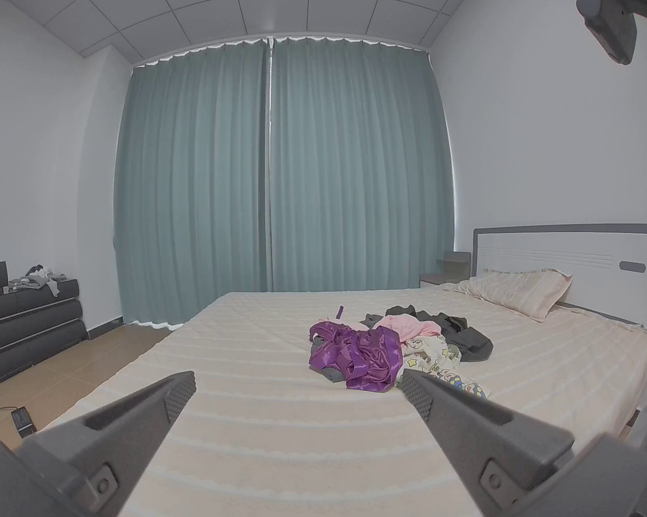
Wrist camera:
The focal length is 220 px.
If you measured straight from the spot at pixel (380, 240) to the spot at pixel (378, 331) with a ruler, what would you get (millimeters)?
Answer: It comes to 1379 mm.
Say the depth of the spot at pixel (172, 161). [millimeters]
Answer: Around 1607 mm.
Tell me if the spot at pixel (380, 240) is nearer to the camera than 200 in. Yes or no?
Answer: yes
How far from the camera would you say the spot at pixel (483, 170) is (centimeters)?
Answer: Estimated at 150.1 cm.
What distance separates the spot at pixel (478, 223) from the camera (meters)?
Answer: Maybe 1.629 m.
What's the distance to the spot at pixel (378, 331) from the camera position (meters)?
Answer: It's 0.578 m away.
